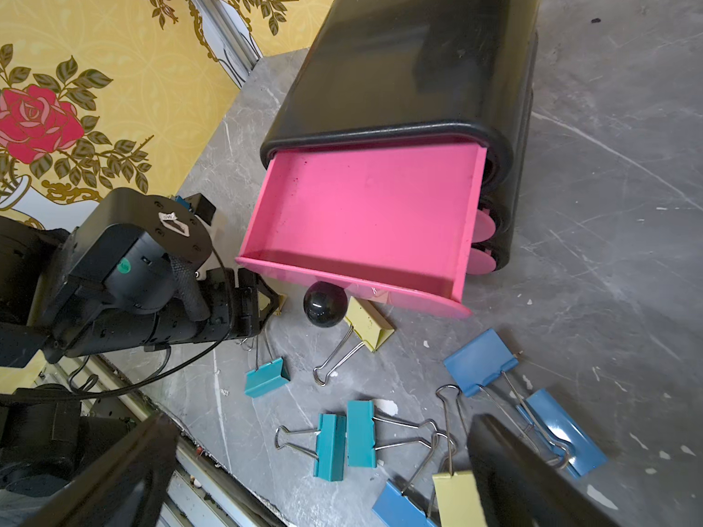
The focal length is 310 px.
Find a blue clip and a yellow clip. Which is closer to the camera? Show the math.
Blue clip: at (476, 365), depth ~ 26.5 cm
Yellow clip: at (371, 326), depth ~ 31.6 cm
Compare the depths: 26.5 < 31.6
Closer to the camera: blue clip
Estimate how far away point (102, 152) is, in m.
0.61
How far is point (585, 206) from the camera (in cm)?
29.8
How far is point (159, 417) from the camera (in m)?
0.09
